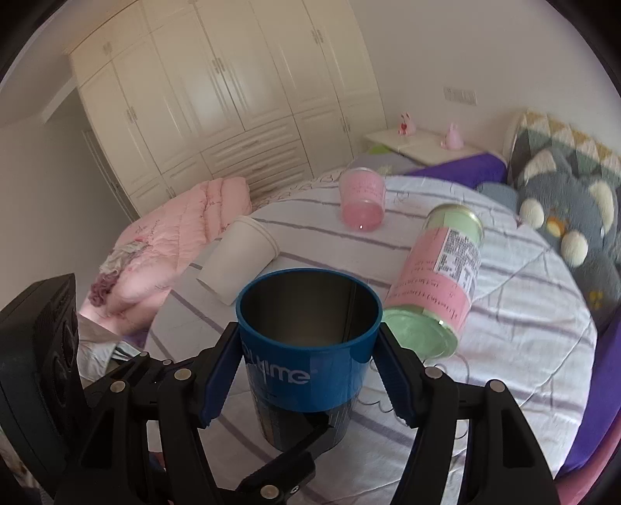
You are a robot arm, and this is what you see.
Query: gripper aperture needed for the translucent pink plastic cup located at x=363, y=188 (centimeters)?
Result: Looks like 5.6 centimeters.
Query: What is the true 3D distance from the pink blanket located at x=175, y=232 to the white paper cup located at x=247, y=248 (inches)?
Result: My estimate is 33.8 inches.
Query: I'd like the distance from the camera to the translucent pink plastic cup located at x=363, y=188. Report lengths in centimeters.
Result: The camera is 28.0 centimeters from the translucent pink plastic cup located at x=363, y=188.
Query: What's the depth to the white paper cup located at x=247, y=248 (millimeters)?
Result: I'd estimate 267 millimeters.
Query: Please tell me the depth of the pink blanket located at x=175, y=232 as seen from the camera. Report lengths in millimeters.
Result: It's roughly 945 millimeters from the lens.
